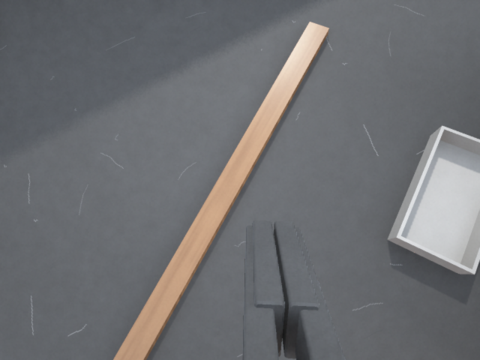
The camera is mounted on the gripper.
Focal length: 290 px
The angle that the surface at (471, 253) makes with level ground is 90°.
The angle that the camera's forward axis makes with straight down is 18°.
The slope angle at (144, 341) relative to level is 0°.
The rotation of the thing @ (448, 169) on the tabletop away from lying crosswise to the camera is 62°.
